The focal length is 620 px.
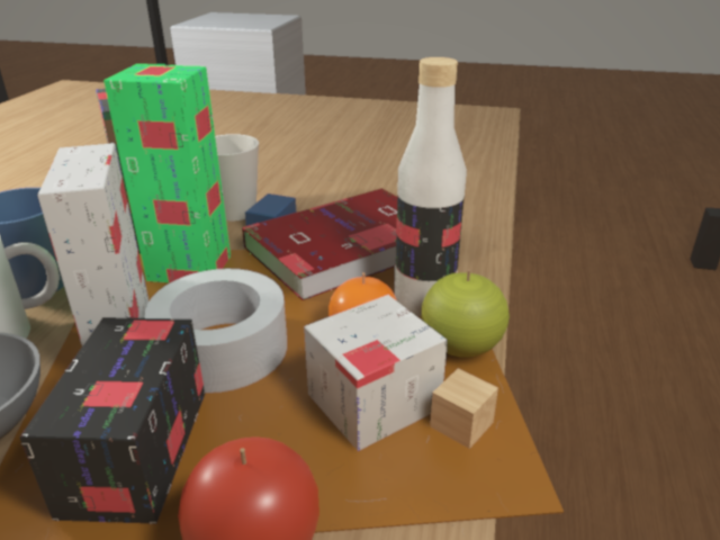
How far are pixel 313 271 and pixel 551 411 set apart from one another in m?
1.081

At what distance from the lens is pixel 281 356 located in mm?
537

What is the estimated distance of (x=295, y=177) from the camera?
89.8cm

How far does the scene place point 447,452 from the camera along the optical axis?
17.60 inches

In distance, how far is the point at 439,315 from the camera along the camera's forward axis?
509 millimetres

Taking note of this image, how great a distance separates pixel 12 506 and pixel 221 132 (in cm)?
77.4

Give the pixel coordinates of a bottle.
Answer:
(430,190)

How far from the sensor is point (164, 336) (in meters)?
0.443

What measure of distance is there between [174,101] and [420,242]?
24.9cm

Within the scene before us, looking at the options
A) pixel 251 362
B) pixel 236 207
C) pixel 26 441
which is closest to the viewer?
pixel 26 441

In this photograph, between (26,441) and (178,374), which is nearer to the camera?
(26,441)

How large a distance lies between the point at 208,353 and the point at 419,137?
0.247 m

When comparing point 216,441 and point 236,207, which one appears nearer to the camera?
point 216,441

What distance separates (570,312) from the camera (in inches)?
73.37

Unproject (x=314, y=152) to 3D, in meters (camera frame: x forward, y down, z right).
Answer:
(0.986, -0.187, -0.073)

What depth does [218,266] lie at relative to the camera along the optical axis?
66.0cm

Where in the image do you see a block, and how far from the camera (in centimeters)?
[270, 208], 74.9 centimeters

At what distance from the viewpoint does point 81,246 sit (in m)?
0.446

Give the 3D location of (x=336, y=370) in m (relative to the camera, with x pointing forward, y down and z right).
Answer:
(0.438, 0.071, -0.016)
